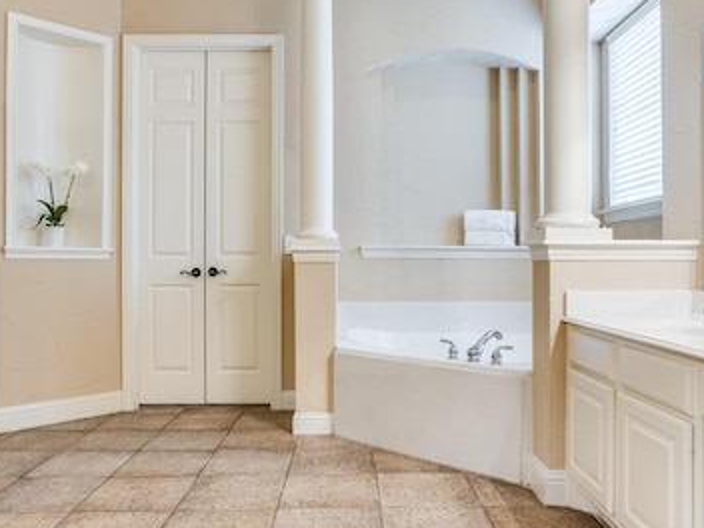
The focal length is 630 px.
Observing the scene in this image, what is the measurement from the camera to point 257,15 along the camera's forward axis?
3916 millimetres

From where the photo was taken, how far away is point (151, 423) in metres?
3.63

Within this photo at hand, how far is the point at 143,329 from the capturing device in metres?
3.98

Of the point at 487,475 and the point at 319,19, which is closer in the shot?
the point at 487,475

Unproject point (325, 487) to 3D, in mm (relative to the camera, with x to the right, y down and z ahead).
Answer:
(-108, 916, 2584)

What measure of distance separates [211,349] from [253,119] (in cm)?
148

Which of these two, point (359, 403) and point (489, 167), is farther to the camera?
point (489, 167)

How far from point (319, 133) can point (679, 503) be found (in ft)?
8.14

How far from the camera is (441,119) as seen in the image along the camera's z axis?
4.10 metres

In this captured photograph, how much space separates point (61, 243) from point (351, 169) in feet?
5.85

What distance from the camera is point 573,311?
231 cm

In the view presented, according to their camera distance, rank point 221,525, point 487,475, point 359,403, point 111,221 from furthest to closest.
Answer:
point 111,221 → point 359,403 → point 487,475 → point 221,525

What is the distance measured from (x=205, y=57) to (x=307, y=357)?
2.02 m

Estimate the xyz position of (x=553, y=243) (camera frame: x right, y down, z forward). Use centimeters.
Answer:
(76, -8, 233)

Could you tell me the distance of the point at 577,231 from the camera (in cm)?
235

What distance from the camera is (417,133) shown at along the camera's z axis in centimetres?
409

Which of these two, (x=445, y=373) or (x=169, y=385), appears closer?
(x=445, y=373)

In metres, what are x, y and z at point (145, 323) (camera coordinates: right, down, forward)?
(-1.30, 0.37, 3.98)

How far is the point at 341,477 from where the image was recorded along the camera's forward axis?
2699 mm

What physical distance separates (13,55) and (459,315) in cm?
296

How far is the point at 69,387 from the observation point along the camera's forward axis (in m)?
3.71

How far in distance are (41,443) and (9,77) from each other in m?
1.97

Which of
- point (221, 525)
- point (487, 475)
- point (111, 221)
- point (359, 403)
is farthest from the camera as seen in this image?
point (111, 221)
